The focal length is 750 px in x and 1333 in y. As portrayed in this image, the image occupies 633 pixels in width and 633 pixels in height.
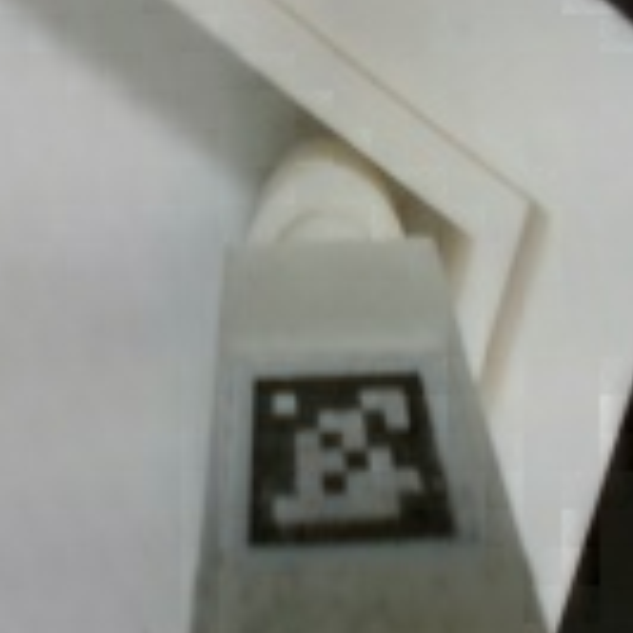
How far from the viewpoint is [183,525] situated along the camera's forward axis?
160 millimetres

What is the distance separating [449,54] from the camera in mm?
120

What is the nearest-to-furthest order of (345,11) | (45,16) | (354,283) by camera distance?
(354,283), (345,11), (45,16)

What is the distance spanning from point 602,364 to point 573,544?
19 millimetres

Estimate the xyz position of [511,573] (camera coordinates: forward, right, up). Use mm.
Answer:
(70, 18, -13)

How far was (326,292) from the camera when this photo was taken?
0.320 ft

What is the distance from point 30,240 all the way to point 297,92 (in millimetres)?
64

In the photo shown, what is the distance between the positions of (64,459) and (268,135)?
0.192 feet

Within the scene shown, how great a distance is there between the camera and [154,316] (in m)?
0.154

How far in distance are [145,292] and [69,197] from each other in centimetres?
1.8

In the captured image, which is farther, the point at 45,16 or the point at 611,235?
the point at 45,16

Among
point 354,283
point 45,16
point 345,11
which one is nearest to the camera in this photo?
point 354,283

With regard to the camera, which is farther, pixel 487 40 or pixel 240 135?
pixel 240 135

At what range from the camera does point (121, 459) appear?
15.8cm

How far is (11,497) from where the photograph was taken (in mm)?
160

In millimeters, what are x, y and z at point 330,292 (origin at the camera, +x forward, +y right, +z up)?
(98, 2, 2)

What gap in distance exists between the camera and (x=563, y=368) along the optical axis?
0.419 ft

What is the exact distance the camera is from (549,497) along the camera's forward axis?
132 mm

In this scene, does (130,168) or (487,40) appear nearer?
(487,40)

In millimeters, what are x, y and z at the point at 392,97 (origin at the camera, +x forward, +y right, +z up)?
(122, 12, 20)

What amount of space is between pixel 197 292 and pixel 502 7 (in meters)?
0.068

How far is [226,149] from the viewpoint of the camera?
14.9 cm

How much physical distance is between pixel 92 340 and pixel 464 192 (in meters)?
0.078
